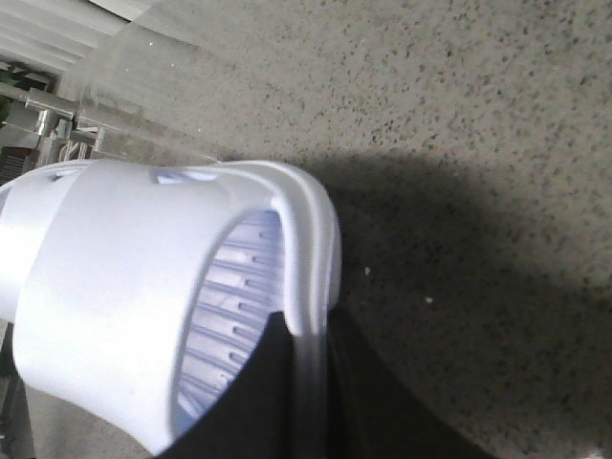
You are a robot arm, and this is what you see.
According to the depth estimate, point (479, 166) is 17 centimetres from the camera.
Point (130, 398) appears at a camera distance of 13 centimetres.
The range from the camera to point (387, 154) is 21 centimetres.
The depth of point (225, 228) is 13 centimetres.
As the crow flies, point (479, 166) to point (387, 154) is 5 centimetres.
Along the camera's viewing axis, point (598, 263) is 13 centimetres out.
